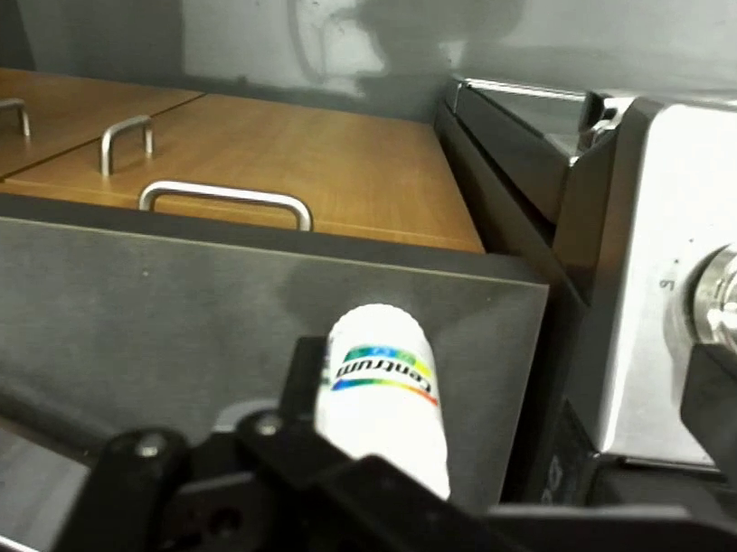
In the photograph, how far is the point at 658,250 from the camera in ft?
0.800

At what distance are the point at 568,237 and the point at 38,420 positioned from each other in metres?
0.288

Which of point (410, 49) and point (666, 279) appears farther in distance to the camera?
point (410, 49)

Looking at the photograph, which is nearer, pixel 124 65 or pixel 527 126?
pixel 527 126

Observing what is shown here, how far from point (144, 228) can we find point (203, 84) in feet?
2.892

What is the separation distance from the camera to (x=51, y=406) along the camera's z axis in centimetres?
34.7

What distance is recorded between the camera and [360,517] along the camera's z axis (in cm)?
8.5

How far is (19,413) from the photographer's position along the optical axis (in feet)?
1.150

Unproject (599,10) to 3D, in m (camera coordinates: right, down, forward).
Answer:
(0.371, -0.428, 1.070)

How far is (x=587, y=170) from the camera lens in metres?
0.312

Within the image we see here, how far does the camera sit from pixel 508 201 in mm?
472

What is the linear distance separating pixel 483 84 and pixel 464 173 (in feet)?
0.799

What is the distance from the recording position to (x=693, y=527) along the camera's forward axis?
0.302ft

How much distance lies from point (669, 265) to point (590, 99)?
151 millimetres

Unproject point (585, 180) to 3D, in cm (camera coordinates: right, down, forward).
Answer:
(10.2, -4.5, 31.0)

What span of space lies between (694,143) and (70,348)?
29.6 cm

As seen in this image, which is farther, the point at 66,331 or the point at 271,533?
the point at 66,331

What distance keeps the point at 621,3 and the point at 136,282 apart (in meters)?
1.010

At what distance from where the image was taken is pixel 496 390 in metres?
0.329

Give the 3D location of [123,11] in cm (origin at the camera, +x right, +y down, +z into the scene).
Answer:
(-39.2, -42.4, 108.9)

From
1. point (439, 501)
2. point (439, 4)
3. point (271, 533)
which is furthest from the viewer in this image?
point (439, 4)

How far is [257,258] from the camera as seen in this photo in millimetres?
312

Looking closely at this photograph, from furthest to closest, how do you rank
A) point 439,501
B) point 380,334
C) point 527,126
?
1. point 527,126
2. point 380,334
3. point 439,501
